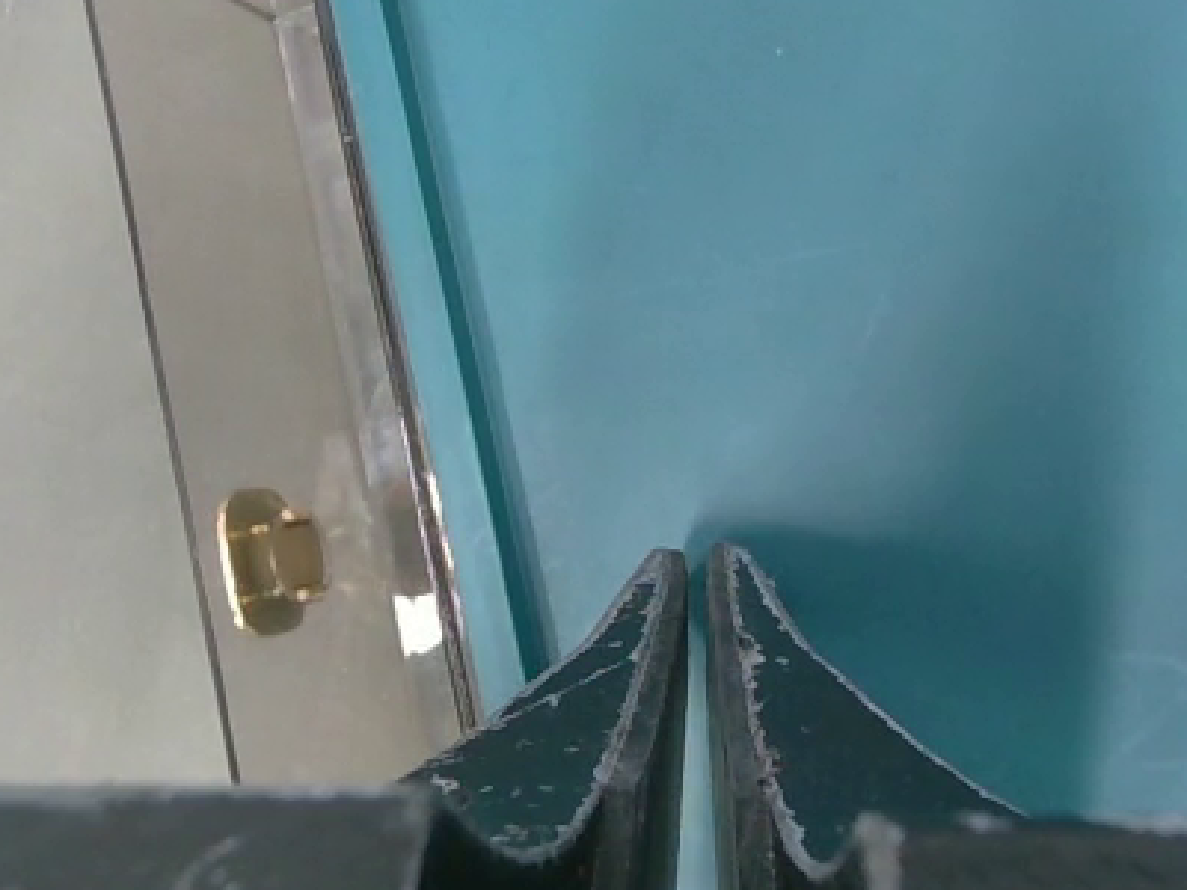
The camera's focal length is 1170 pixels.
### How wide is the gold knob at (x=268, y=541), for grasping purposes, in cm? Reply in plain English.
The span of the gold knob at (x=268, y=541) from edge to edge is 2.4 cm.

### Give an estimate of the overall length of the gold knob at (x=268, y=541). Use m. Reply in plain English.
The span of the gold knob at (x=268, y=541) along its longest direction is 0.037 m.

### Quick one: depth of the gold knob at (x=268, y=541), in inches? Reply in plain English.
The distance from the camera to the gold knob at (x=268, y=541) is 11.8 in.

